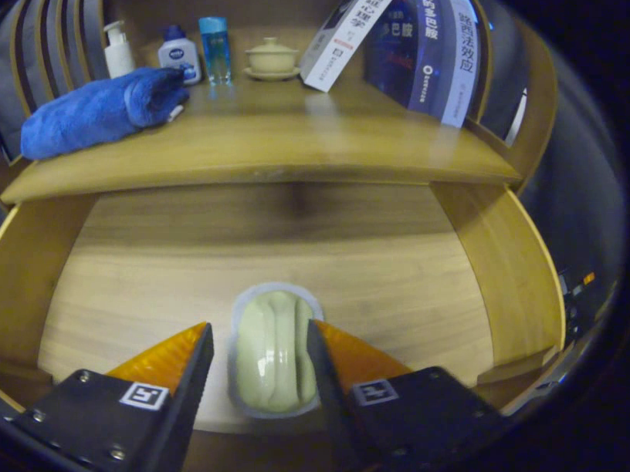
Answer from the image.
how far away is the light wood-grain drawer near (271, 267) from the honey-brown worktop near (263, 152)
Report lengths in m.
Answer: The distance is about 0.130 m.
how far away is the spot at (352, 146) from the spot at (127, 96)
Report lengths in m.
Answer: The distance is about 0.186 m.
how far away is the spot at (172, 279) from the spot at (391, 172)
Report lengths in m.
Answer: The distance is about 0.219 m.
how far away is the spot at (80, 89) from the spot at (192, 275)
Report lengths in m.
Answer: The distance is about 0.270 m.
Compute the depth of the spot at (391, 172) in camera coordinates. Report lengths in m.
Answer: Its depth is about 0.166 m.
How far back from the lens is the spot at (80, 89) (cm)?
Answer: I'd say 12.9 cm.
